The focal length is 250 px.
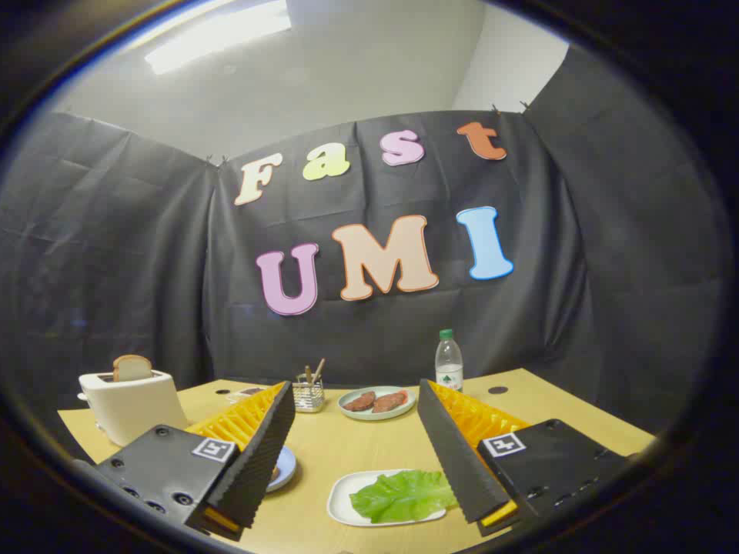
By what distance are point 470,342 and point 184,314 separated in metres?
1.23

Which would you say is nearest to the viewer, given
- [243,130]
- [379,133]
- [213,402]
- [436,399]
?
[436,399]

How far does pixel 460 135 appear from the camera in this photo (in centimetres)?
98.0

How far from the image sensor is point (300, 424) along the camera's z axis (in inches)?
19.64

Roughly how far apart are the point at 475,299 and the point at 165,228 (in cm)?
141.5

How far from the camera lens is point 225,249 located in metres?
1.15

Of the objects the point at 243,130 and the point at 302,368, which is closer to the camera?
the point at 302,368

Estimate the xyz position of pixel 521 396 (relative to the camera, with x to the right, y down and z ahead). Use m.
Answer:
(0.392, 0.342, 0.486)

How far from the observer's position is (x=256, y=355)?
1.01 metres

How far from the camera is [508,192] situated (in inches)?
34.94

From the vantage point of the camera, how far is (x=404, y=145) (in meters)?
1.03

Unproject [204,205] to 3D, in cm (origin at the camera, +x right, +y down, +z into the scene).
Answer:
(-94.3, -49.0, 117.5)

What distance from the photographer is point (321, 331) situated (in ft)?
3.18

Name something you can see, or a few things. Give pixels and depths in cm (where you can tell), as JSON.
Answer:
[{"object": "wooden table", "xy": [338, 446], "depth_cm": 39.1}, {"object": "white toaster", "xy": [134, 404]}, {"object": "light plate", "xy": [376, 403], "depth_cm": 57.6}, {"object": "green lettuce leaf", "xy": [403, 495]}, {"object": "clear water bottle", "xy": [449, 360]}, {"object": "pale plate", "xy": [284, 468], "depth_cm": 27.2}]

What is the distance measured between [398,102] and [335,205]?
1697mm

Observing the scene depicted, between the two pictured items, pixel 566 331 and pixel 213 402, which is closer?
pixel 213 402

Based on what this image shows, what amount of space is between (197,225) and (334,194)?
781 millimetres

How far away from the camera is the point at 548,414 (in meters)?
0.35
